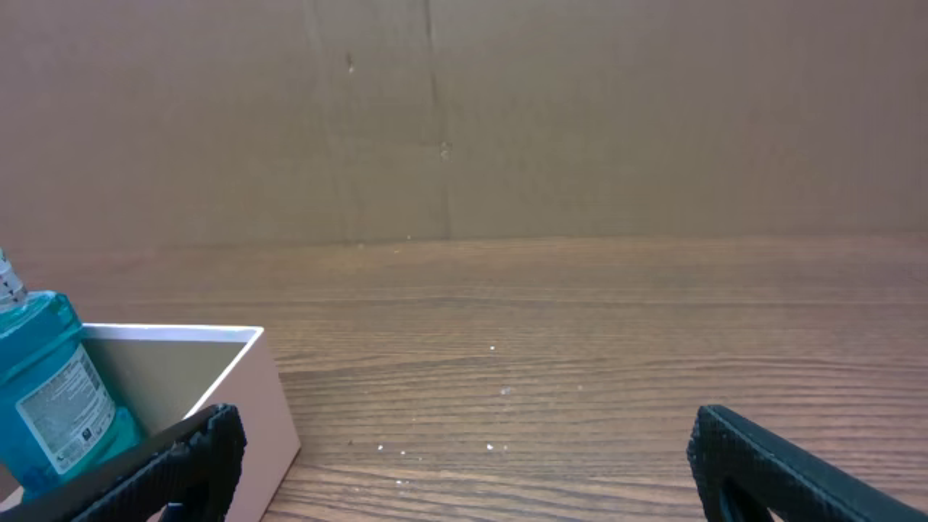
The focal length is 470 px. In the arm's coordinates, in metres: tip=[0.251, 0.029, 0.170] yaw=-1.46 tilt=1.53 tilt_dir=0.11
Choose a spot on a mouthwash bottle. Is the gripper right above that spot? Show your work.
Mouthwash bottle: pixel (68, 427)
Spot straight below the gripper: below the picture
Offset right in the picture ≈ -0.245 m
Offset up in the picture ≈ 0.134 m
Picture right, in the arm's axes = (cos(yaw), sin(yaw)) = (cos(-1.46), sin(-1.46)) = (0.111, -0.994)
Picture up, in the arm's axes = (-sin(yaw), cos(yaw)) = (0.994, 0.111)
Move = offset right · picture right + offset up · picture up = -0.245 · (0.111, -0.994) + 0.134 · (0.994, 0.111) = (0.106, 0.258) m
Target = tip + move = (0.251, 0.029) + (0.106, 0.258) = (0.357, 0.287) m
Distance to move = √(0.106² + 0.258²) = 0.279 m
Lined up (within 0.02 m)? 0.279 ≥ 0.02, so no
